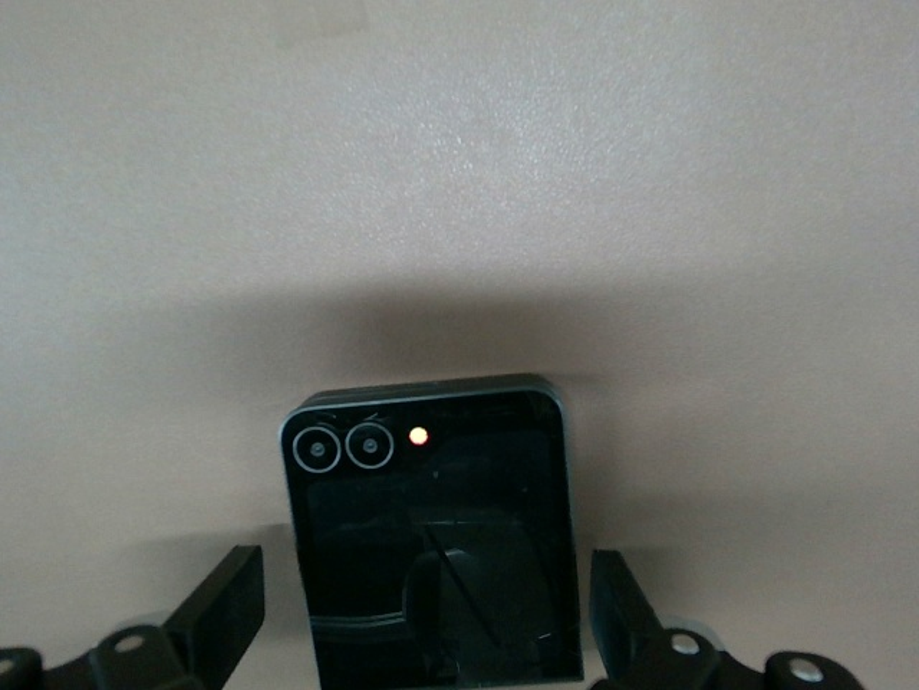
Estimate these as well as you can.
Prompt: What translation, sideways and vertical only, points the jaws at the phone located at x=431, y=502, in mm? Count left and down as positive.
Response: [-3, -29]

